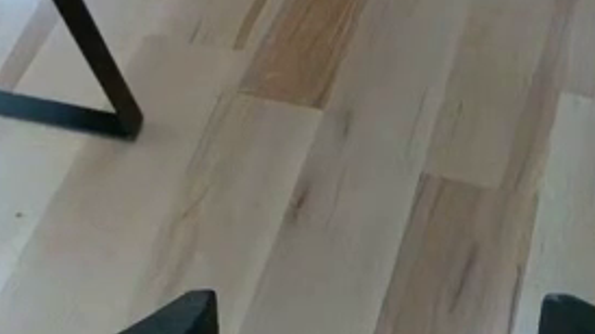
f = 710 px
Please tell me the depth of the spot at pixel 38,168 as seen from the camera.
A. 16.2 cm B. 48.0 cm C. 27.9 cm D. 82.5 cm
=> C
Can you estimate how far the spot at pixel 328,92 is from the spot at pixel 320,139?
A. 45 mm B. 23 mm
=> B
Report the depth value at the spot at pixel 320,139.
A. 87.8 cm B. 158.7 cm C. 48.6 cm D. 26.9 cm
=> D
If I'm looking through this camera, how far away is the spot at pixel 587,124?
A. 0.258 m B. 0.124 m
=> A
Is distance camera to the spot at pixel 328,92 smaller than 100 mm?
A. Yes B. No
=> B
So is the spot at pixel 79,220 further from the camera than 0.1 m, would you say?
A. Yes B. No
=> A
